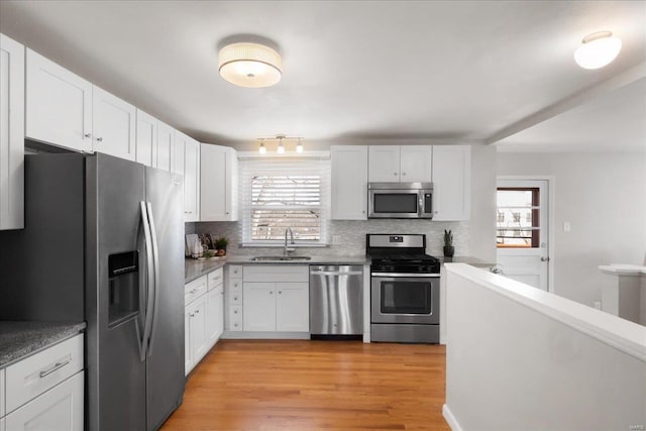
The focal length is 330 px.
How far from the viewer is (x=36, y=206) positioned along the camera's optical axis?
1596 mm

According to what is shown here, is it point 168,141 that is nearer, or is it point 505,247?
point 168,141

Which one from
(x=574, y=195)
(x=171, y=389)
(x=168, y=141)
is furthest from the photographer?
(x=574, y=195)

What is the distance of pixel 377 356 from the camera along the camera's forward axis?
334 centimetres

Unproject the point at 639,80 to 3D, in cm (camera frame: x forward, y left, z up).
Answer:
(215, -209, 89)

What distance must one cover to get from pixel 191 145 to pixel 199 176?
0.38 meters

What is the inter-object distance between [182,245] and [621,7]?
2891 millimetres

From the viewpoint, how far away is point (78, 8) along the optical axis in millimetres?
1568

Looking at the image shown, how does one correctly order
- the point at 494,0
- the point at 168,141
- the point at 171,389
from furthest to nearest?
the point at 168,141, the point at 171,389, the point at 494,0

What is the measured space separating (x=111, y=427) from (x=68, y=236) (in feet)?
3.26

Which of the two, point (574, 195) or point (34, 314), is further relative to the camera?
point (574, 195)

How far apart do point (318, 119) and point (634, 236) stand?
4.84 metres

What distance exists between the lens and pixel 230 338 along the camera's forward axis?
3.85 meters

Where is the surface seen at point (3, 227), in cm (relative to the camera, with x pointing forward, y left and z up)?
(148, 145, -5)

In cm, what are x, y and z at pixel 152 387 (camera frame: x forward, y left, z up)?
(205, 107, -108)

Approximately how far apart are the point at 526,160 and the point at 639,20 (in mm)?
3367

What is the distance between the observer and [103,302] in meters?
1.62

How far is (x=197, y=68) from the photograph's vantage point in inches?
86.0

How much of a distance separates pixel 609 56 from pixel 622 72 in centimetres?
73

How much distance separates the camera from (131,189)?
186 cm

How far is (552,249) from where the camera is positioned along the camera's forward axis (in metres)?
4.67

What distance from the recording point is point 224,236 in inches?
173

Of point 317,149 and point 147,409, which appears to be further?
point 317,149
